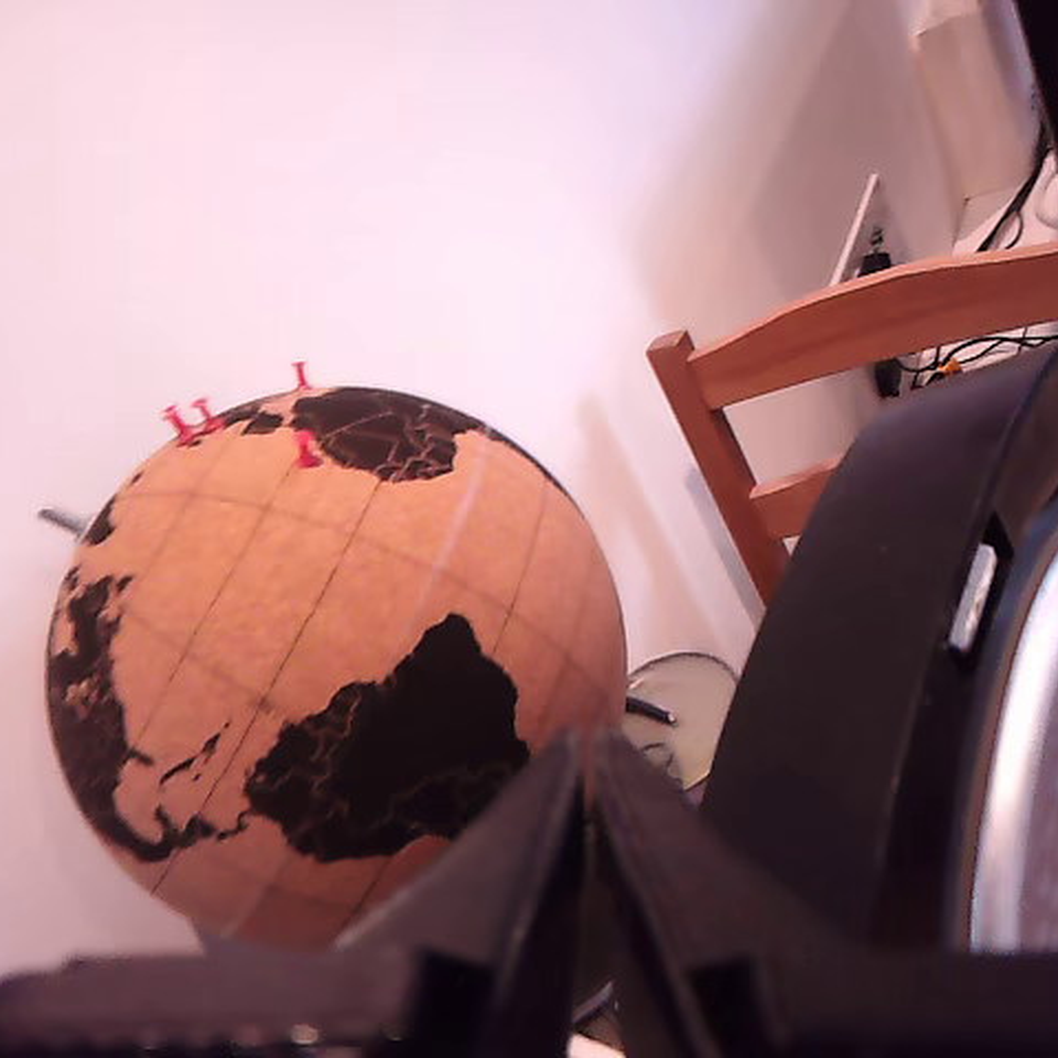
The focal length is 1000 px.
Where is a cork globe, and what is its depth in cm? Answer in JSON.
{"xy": [331, 638], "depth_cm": 33.7}
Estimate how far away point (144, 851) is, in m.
0.348
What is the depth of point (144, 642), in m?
0.342
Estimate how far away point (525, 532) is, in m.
0.392
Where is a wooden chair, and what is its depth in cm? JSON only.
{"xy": [891, 316], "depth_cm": 74.6}
